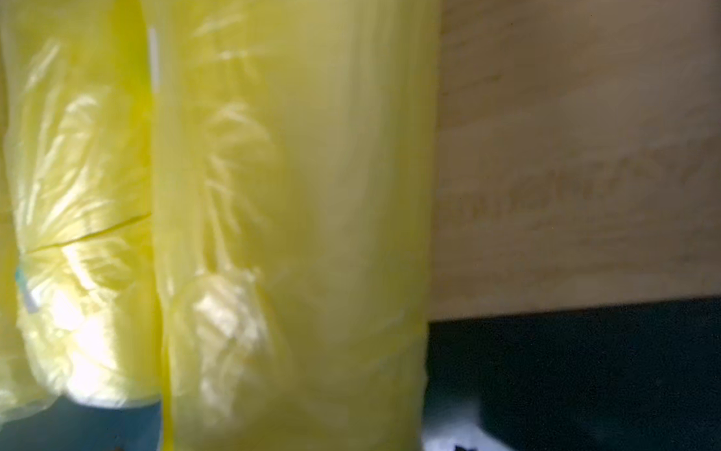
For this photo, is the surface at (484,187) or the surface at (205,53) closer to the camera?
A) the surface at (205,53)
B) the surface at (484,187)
A
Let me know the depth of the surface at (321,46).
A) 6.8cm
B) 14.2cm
A
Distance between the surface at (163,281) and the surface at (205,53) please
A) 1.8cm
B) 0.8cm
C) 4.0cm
C
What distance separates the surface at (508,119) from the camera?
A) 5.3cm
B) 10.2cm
B
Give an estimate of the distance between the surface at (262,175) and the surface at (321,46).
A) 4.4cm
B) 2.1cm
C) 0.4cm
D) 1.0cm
B
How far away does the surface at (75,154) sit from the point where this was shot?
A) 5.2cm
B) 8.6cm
B
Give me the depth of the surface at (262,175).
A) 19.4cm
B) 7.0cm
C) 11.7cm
B
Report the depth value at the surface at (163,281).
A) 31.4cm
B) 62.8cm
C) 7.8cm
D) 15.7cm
C
